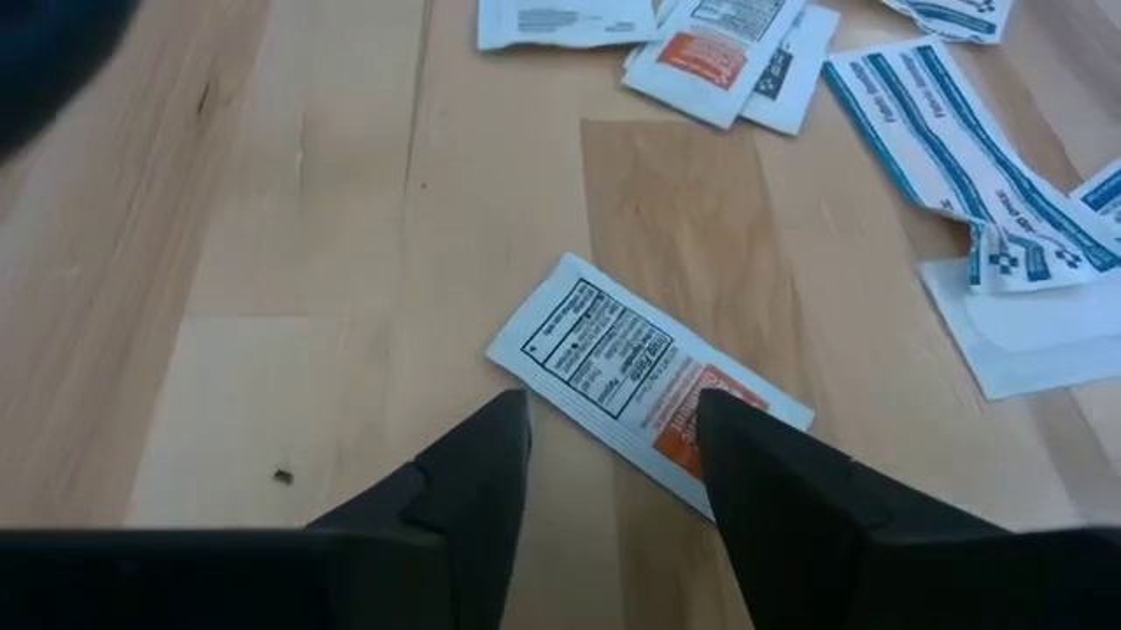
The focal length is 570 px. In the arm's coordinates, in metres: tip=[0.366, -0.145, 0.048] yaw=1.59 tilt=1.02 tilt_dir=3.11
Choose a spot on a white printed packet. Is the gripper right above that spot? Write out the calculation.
White printed packet: at (601, 352)
Spot straight below the gripper: (612, 435)
Gap right in the image ≈ -0.002 m
Gap up in the image ≈ 0.018 m
Image right, in the arm's axes = (cos(yaw), sin(yaw)) = (cos(1.59), sin(1.59)) = (-0.019, 1.000)
Image up, in the arm's axes = (-sin(yaw), cos(yaw)) = (-1.000, -0.019)
Move = gap right × image right + gap up × image up = -0.002 × (-0.019, 1.000) + 0.018 × (-1.000, -0.019) = (-0.018, -0.002) m
Target = tip + move = (0.366, -0.145) + (-0.018, -0.002) = (0.348, -0.147) m
Length of the move = √((-0.018)² + (-0.002)²) = 0.018 m
Lined up (within 0.02 m)? 0.018 < 0.02, so yes
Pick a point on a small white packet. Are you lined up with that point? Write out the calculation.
Small white packet: at (697, 69)
Spot straight below the gripper: (612, 435)
Gap right in the image ≈ 0.026 m
Gap up in the image ≈ 0.103 m
Image right, in the arm's axes = (cos(yaw), sin(yaw)) = (cos(1.59), sin(1.59)) = (-0.019, 1.000)
Image up, in the arm's axes = (-sin(yaw), cos(yaw)) = (-1.000, -0.019)
Move = gap right × image right + gap up × image up = 0.026 × (-0.019, 1.000) + 0.103 × (-1.000, -0.019) = (-0.103, 0.024) m
Target = tip + move = (0.366, -0.145) + (-0.103, 0.024) = (0.263, -0.121) m
Length of the move = √((-0.103)² + 0.024²) = 0.106 m
Lined up (within 0.02 m)? 0.106 ≥ 0.02, so no
